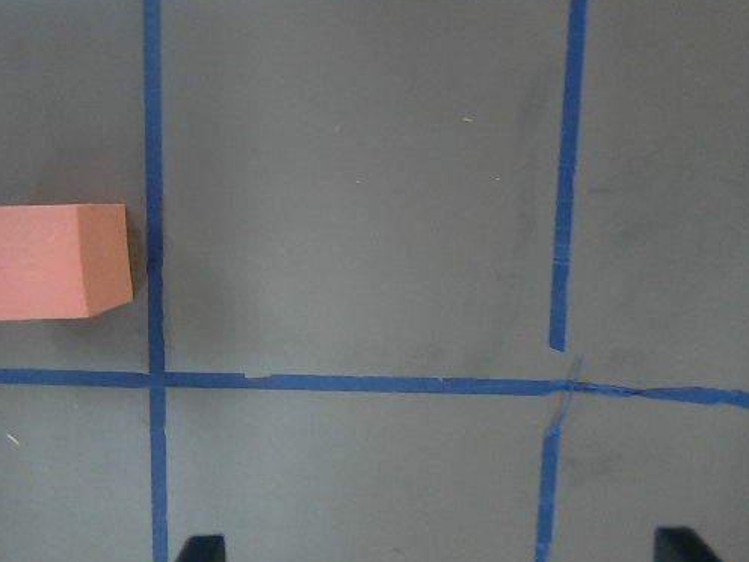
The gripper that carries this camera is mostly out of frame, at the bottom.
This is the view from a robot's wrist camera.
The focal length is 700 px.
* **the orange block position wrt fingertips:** 7.4 inches to the left, 2.1 inches up, 8.1 inches forward.
